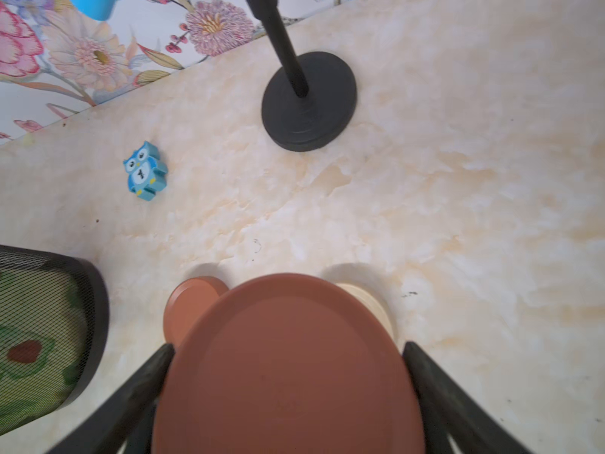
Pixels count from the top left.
Let me know the depth of point 64,65. Reply in plain English.
342mm or so.
Would you say point 412,230 or point 17,128 is farther from the camera? Reply in plain English.
Point 17,128 is farther.
How far away does point 562,93 sit from the point where this was shot? Reply in plain English.
Depth: 224mm.
What depth would a depth sensor at the camera report for point 545,358? Reply in plain English.
The camera is 195mm from point 545,358.
Point 316,296 — depth? Reply in plain English.
It's 95mm away.
Point 502,271 — depth? Reply in plain English.
Around 212mm.
